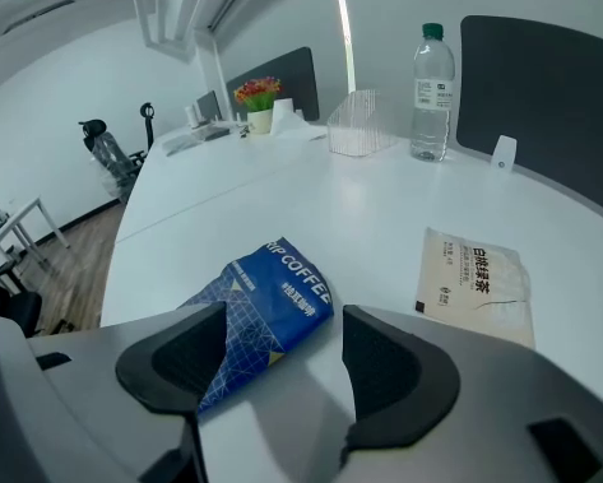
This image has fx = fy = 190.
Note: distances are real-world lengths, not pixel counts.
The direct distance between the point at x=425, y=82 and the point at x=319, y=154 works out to 22 centimetres.
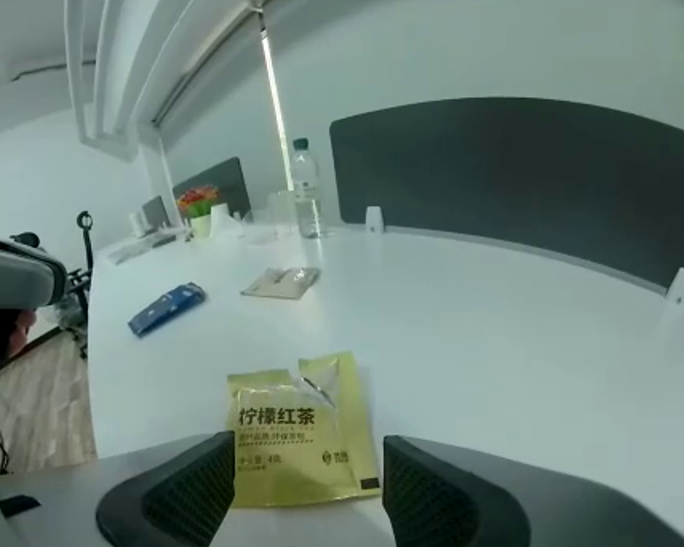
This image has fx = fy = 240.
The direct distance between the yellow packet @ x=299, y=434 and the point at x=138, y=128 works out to 287 centimetres.
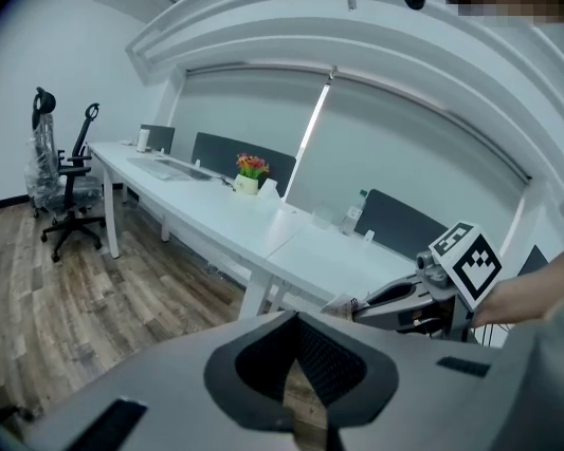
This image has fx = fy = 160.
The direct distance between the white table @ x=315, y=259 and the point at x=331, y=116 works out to 106 centimetres.
